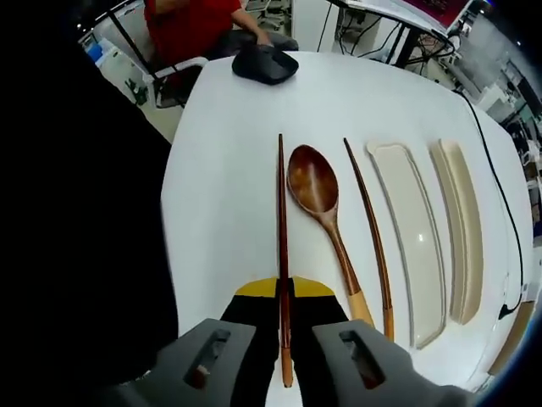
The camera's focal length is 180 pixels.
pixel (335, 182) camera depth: 14.8 centimeters
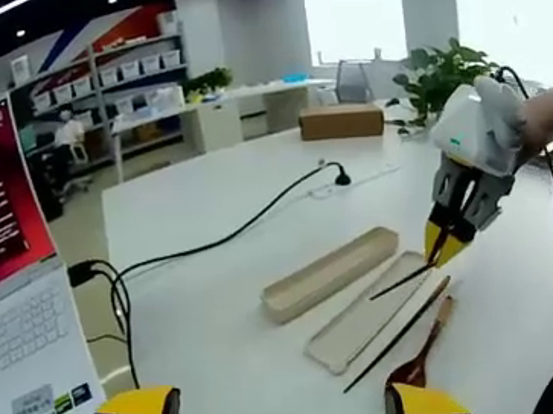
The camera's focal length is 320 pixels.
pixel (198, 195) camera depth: 77.2 centimeters
